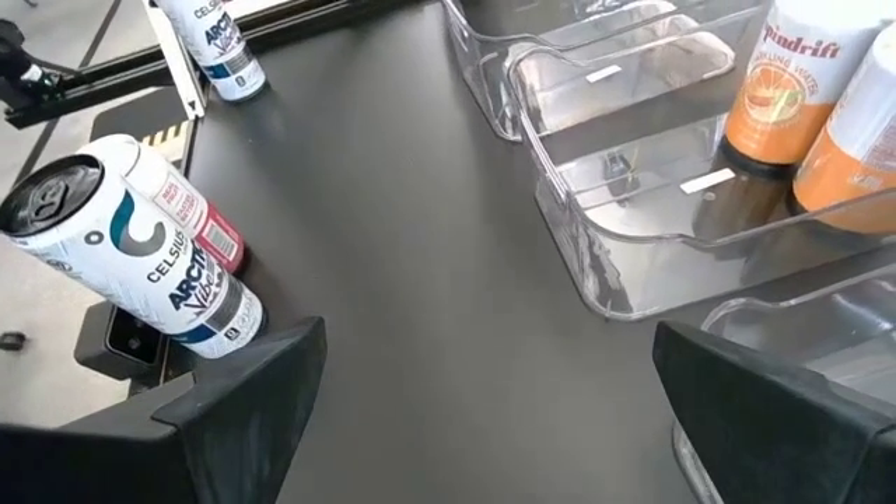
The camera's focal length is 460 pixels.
Input: From the end effector's own viewpoint, up or down to point at the orange-sided soda can @ (847, 170)?
1: up
2: down
Output: 1: up
Input: how far left-right is the white can @ (79, 221) relative to the hand
1: right: 192 mm
2: left: 192 mm
Output: 2: left: 192 mm
Input: Is the gap between the fingertips and the orange can @ (819, 32) smaller than 600 mm?
1: Yes
2: No
Output: 1: Yes
Input: If we only count the gripper's forward direction, how far is the orange-sided soda can @ (847, 170) from the fingertips?
1: 167 mm
2: 334 mm
Output: 1: 167 mm
Input: Determine if the end effector, advanced 250 mm along its pointing direction, would still be short of the white can @ (79, 221).
1: Yes
2: No
Output: 2: No
Input: From the jaws, how far left or right is the orange-sided soda can @ (847, 170)?
1: left: 218 mm
2: right: 218 mm
Output: 2: right: 218 mm
